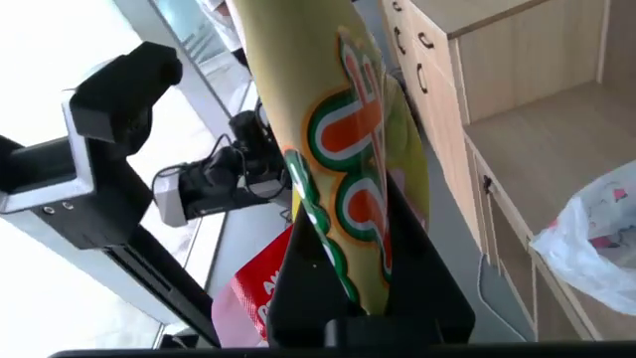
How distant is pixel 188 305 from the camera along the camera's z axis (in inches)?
13.15

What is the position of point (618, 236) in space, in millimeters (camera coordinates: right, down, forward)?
(452, 87, 489)

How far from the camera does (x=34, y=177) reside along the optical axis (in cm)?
23.2

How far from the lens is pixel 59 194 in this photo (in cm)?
22.4

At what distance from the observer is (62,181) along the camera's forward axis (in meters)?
0.22

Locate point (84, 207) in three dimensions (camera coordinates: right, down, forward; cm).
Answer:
(-17.0, 2.1, 23.3)

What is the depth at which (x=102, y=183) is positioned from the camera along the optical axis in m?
0.23

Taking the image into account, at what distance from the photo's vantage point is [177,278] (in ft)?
1.04

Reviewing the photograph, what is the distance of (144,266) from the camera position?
287 millimetres

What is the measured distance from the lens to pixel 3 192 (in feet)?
0.77

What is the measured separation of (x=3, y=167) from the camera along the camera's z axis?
0.23 m

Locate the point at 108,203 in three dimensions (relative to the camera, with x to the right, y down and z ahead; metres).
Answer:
(-0.154, 0.018, 0.237)
